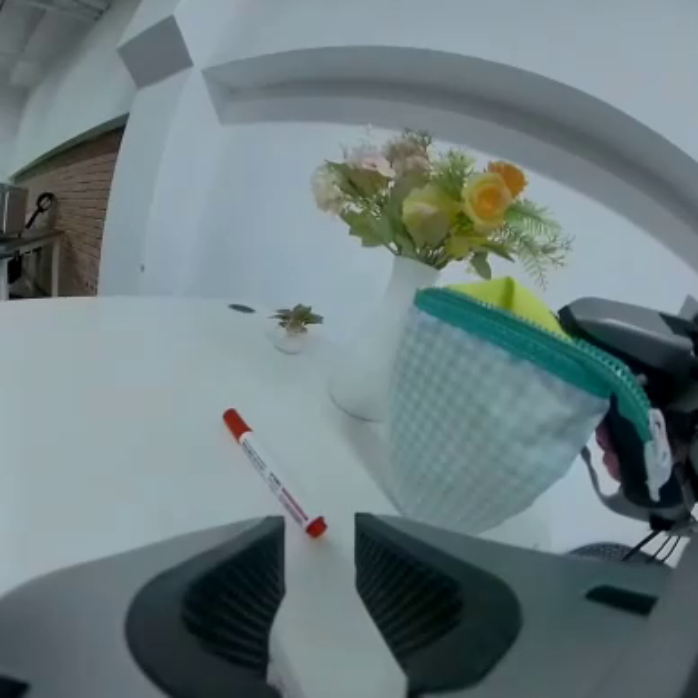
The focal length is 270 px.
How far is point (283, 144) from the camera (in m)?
0.680
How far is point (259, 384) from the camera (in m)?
0.349
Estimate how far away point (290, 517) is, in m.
0.187
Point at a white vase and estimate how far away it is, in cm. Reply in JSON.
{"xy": [358, 384], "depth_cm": 32.7}
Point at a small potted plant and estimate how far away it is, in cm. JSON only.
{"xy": [294, 319], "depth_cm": 45.1}
